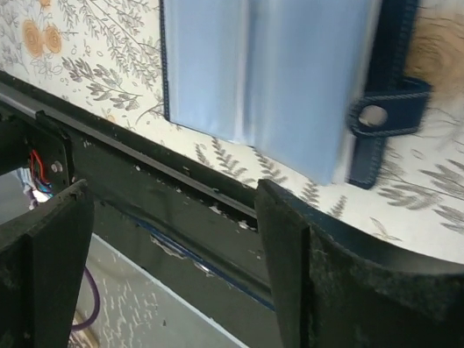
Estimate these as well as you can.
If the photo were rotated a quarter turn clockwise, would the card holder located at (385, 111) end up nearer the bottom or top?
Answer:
bottom
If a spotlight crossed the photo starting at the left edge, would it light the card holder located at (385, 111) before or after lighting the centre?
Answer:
after
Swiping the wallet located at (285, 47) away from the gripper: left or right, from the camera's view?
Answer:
right
